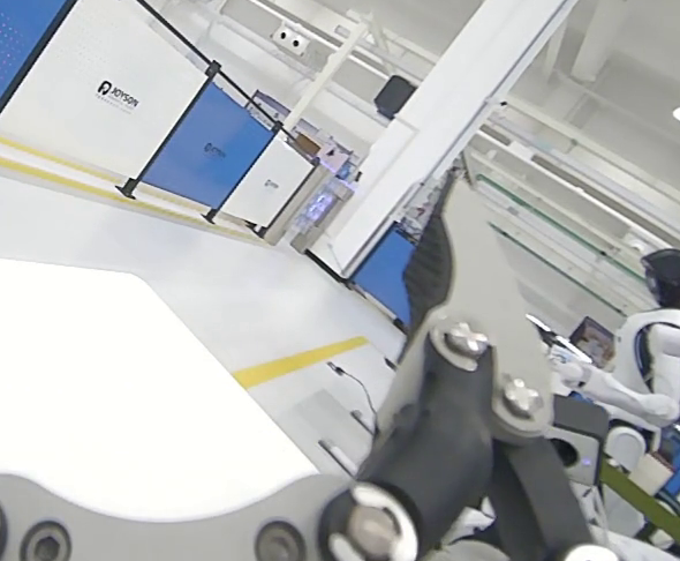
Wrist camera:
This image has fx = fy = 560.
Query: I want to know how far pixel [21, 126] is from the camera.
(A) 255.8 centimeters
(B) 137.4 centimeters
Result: (A) 255.8 centimeters
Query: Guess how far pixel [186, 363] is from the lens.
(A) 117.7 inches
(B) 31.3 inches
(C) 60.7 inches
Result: (B) 31.3 inches
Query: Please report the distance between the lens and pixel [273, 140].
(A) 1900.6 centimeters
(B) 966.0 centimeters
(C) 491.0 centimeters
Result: (C) 491.0 centimeters
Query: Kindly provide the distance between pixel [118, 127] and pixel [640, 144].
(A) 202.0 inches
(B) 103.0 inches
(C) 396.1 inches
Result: (A) 202.0 inches
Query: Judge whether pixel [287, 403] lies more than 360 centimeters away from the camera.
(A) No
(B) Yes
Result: (A) No
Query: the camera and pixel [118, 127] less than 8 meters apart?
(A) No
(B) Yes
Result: (B) Yes
